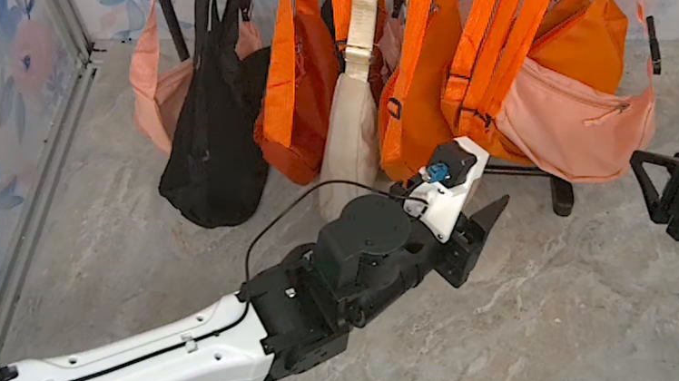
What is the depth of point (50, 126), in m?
1.183
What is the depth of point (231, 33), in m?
0.892
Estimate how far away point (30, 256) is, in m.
0.996
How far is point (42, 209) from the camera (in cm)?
104.5
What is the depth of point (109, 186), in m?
1.047
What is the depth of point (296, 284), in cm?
58.1
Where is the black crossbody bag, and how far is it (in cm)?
(213, 154), 84.3 cm
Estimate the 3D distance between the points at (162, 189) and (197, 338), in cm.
43.4
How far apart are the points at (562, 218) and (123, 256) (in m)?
0.646
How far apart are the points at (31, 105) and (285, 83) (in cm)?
51.8
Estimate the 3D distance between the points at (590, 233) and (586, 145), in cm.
13.7
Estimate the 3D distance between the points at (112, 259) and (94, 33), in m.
0.479
